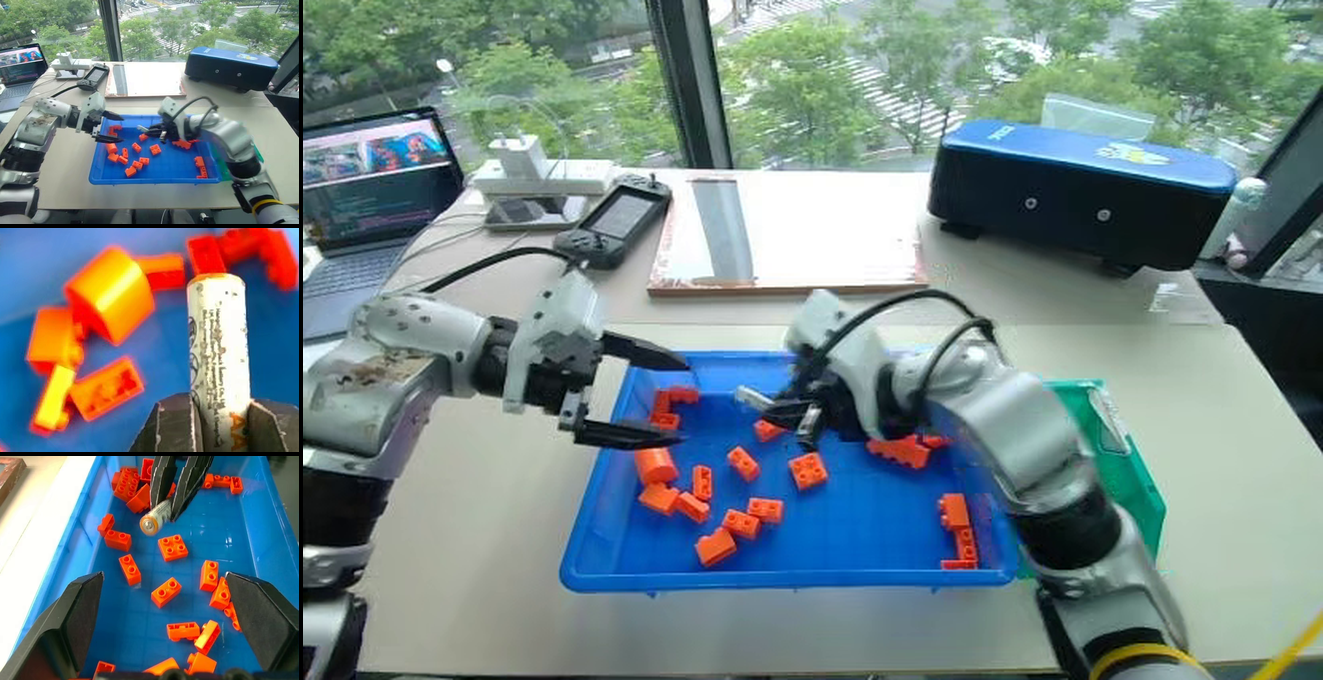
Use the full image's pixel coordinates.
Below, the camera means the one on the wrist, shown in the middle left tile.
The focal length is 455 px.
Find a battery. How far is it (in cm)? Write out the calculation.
Pixel: (214, 387)
Edges: (190, 378), (248, 375)
Size in pixels = √((248 − 190)² + (378 − 375)²) = 58 px
Physical size ≈ 1.3 cm
Distance from the camera = focal length × physical size / size in pixels = 455 × 1.3 / 58 = 10.2 cm
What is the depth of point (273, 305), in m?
0.232
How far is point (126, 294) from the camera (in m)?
0.214
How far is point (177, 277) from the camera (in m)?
0.234
